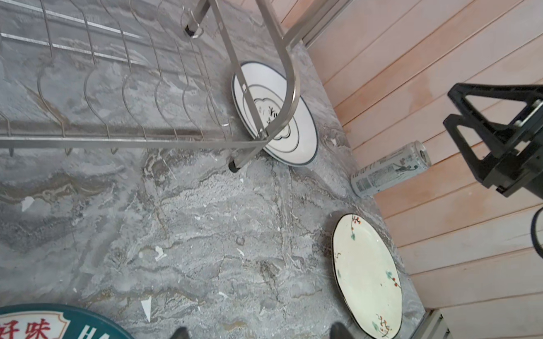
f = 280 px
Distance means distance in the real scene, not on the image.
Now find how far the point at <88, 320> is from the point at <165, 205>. Taking depth into account, the point at <165, 205> and the point at <88, 320> are 4.9 in apart.
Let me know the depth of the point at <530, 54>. The camera sees the point at <530, 54> at a depth of 21.2 in.
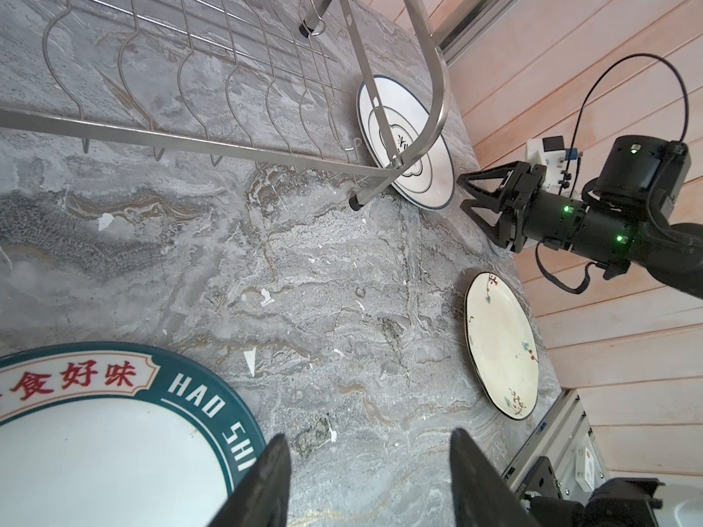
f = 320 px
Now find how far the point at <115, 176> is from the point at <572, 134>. Taking depth into account, the point at <572, 134> and the point at <115, 176> are 27.6 in apart.
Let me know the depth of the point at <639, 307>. The camera sees the point at <639, 307> at a depth of 21.0 in.
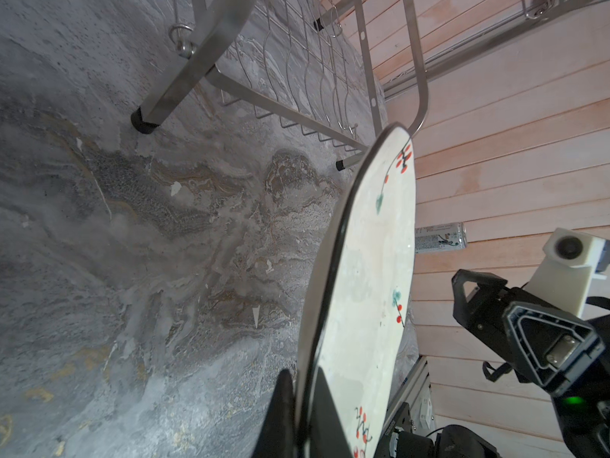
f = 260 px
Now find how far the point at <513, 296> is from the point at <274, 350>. Taking depth into account, the point at <274, 350> and the point at <513, 296> are 10.1 in apart.
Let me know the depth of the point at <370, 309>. The camera sees the point at <370, 309> at a depth of 6.7 in.
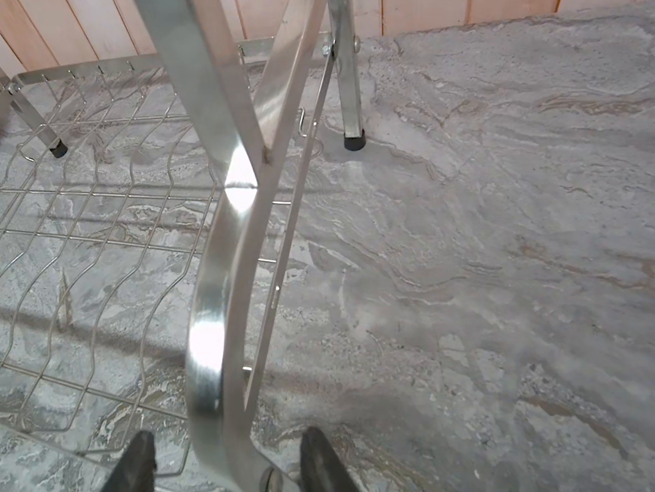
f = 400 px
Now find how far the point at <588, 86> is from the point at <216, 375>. Taking depth into account, the point at <216, 375> and the point at <588, 86> are 12.8 in apart.
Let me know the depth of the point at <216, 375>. The camera sees the point at <216, 375> at a depth of 3.8 in.
